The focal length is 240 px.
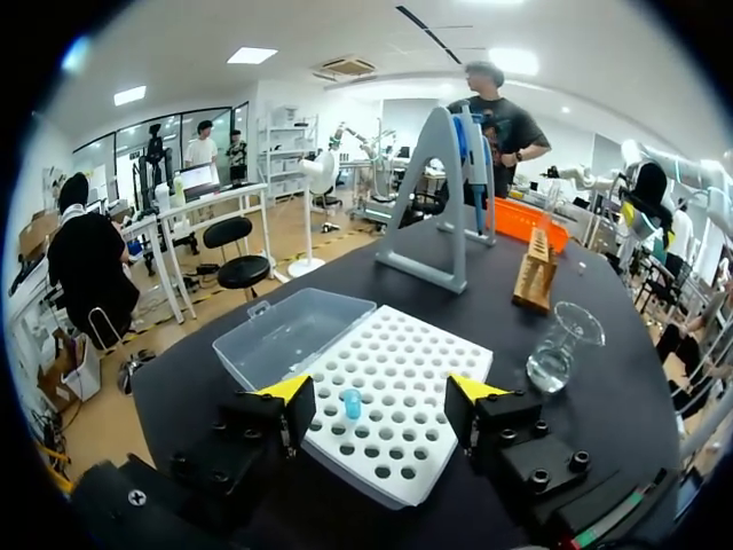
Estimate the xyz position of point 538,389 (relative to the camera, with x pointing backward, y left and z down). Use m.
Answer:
(-0.209, -0.178, 0.113)

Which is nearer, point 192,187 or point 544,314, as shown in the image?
point 544,314

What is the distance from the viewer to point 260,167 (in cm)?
387.7

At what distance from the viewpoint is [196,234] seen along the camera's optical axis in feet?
8.900

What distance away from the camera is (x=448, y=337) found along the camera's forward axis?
0.613 feet

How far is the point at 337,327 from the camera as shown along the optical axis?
0.252 m

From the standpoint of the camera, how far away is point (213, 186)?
4.493ft

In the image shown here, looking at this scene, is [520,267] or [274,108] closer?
[520,267]

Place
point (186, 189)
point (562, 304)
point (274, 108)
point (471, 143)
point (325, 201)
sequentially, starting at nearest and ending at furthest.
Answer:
point (562, 304) → point (471, 143) → point (186, 189) → point (325, 201) → point (274, 108)

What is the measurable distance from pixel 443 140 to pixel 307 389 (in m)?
0.330

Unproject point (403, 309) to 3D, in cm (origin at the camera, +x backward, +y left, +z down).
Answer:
(-32.3, -3.4, 3.1)

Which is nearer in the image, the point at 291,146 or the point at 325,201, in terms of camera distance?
the point at 325,201

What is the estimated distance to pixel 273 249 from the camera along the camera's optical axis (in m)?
2.359

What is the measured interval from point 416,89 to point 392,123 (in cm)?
153.2

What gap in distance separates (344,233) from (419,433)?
9.239ft

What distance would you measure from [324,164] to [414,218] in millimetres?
1501

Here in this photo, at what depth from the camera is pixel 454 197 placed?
0.311 m

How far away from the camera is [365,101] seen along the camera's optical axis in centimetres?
490.7

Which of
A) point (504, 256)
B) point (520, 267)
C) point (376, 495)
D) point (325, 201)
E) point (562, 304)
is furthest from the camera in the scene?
point (325, 201)

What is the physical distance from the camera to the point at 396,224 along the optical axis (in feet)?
1.298

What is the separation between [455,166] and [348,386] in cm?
29.6

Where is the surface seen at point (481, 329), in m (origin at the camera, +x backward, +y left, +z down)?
(-0.296, -0.136, 0.056)

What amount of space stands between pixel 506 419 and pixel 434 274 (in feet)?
1.091
